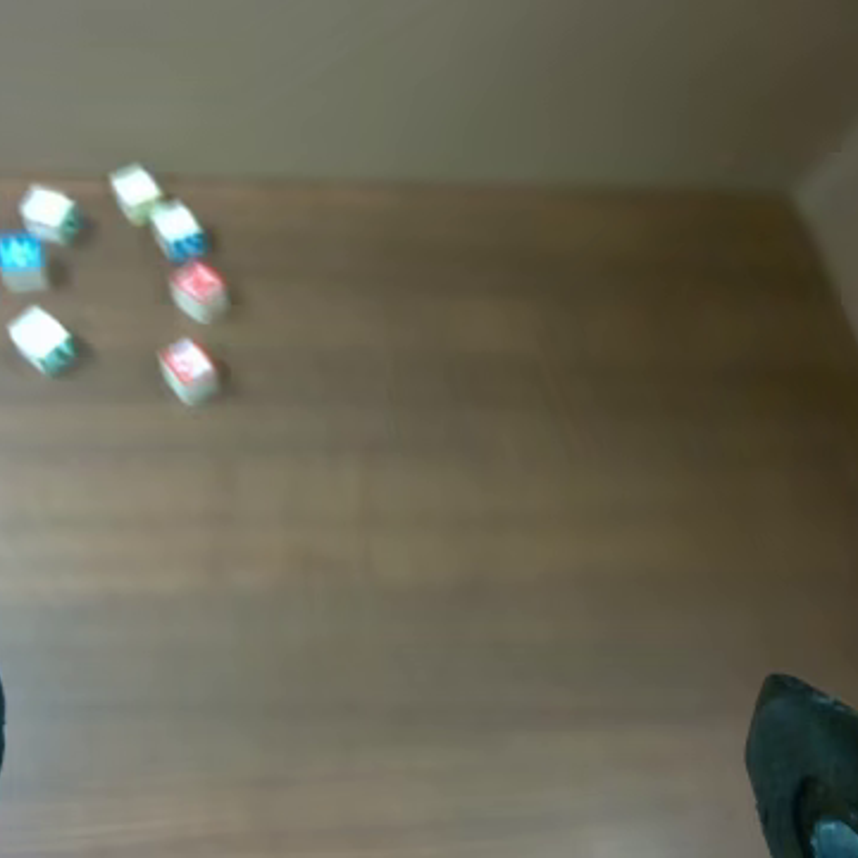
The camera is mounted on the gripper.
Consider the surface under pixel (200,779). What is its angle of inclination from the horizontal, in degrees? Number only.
0
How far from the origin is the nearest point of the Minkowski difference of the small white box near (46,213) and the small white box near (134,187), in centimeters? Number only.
3.5
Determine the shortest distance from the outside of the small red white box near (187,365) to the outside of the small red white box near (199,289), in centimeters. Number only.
2.9
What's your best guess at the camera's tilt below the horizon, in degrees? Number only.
60
